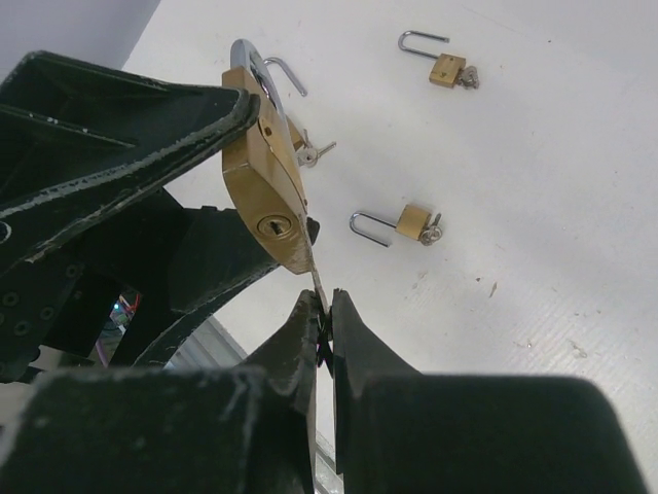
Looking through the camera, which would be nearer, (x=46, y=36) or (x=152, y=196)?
(x=152, y=196)

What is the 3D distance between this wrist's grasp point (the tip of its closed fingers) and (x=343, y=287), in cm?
28.5

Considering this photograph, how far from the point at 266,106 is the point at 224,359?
0.407 metres

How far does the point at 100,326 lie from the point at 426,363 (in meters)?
0.297

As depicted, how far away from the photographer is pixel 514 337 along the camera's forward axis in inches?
14.31

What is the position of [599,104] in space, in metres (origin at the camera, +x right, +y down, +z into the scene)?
(0.240, -0.129, 0.352)

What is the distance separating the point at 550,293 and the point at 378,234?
0.558 ft

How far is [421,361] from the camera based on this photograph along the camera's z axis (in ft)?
1.294

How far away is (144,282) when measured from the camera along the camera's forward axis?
0.634 ft

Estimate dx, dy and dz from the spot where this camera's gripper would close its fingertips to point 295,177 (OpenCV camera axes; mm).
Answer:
(-12, -45, 3)

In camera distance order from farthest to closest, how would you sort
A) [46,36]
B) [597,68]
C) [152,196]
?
1. [46,36]
2. [597,68]
3. [152,196]

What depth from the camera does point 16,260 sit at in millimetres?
118

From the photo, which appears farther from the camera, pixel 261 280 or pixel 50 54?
pixel 261 280

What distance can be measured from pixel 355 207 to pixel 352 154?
59mm

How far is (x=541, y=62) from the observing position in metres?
0.374

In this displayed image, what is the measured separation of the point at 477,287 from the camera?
1.246 ft

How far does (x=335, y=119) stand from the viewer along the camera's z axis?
0.455 m

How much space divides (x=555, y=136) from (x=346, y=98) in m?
0.218

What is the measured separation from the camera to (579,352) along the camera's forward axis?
0.343 metres

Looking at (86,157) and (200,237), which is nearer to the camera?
(86,157)

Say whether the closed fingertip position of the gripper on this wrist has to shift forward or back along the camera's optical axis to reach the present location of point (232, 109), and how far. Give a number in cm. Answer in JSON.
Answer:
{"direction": "back", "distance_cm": 3.1}

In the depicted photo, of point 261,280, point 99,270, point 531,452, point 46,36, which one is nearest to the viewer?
point 531,452

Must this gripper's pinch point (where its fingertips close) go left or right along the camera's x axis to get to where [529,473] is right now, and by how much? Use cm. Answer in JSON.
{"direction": "right", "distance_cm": 1.6}

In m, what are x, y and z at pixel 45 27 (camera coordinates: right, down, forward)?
(-0.415, -0.324, 0.578)

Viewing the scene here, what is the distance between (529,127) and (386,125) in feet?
0.463

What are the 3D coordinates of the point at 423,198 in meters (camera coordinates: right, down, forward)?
(0.094, -0.053, 0.408)

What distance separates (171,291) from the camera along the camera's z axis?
186mm
